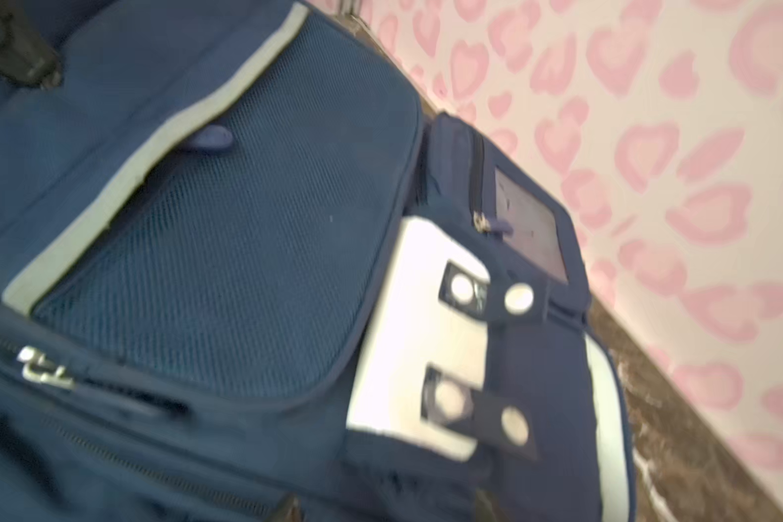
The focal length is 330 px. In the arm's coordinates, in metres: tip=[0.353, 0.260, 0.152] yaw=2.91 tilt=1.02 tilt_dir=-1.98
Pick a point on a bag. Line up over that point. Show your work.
Bag: at (248, 294)
Spot straight below the gripper: (348, 494)
Error right in the picture ≈ -0.048 m
Error up in the picture ≈ 0.066 m
Picture right, in the arm's axes = (cos(yaw), sin(yaw)) = (cos(2.91), sin(2.91)) = (-0.973, 0.230)
Picture up, in the arm's axes = (-sin(yaw), cos(yaw)) = (-0.230, -0.973)
Move = error right × picture right + error up × picture up = -0.048 × (-0.973, 0.230) + 0.066 × (-0.230, -0.973) = (0.032, -0.075) m
New position = tip + move = (0.353, 0.260) + (0.032, -0.075) = (0.385, 0.185) m
Distance to move = √(0.032² + (-0.075)²) = 0.082 m
Lined up to begin with (within 0.02 m)? 0.082 ≥ 0.02, so no
